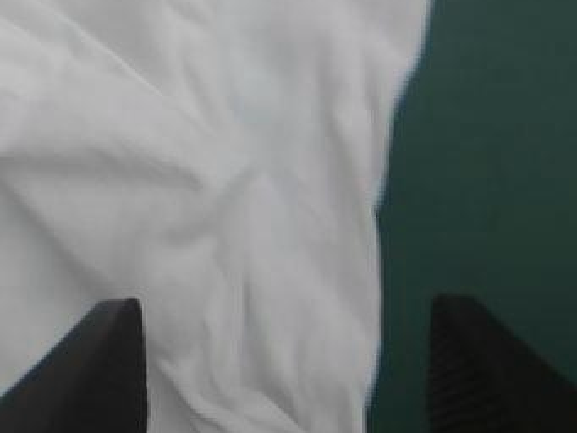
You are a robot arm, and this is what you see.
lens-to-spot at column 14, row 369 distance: 0.274 meters
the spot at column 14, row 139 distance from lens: 0.257 meters
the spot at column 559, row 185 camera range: 0.268 meters
